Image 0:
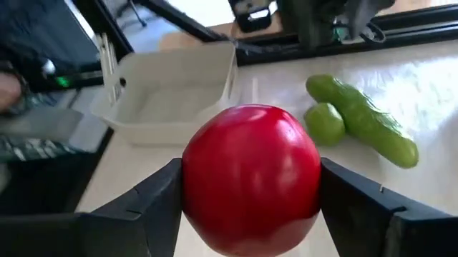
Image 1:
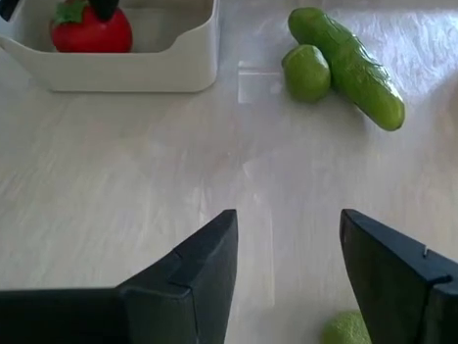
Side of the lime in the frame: right.
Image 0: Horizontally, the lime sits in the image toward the right.
